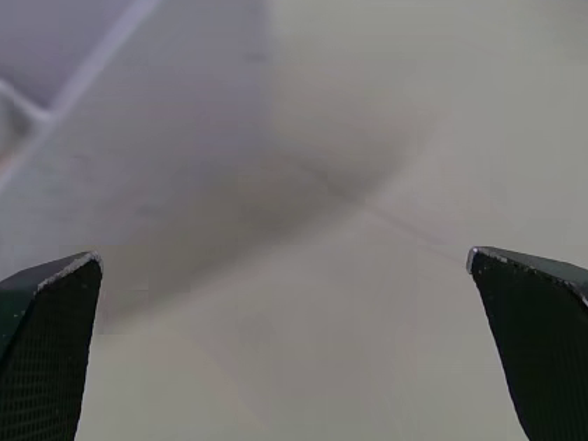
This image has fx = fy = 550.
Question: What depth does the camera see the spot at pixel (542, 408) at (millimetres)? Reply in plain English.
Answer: 83 mm.

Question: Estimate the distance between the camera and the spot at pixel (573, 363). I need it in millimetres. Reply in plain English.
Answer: Roughly 76 mm from the viewpoint.

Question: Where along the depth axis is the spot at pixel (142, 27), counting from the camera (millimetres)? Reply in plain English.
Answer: 236 mm, roughly.

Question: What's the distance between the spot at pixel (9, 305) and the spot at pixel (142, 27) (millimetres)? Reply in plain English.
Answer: I'd say 197 mm.

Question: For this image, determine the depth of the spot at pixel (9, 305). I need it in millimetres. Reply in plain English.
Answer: It's roughly 67 mm from the lens.

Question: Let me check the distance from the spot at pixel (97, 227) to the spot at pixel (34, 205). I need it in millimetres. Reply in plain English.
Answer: I'd say 44 mm.

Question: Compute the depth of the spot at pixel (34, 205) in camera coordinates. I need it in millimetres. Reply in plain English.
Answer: Approximately 238 mm.

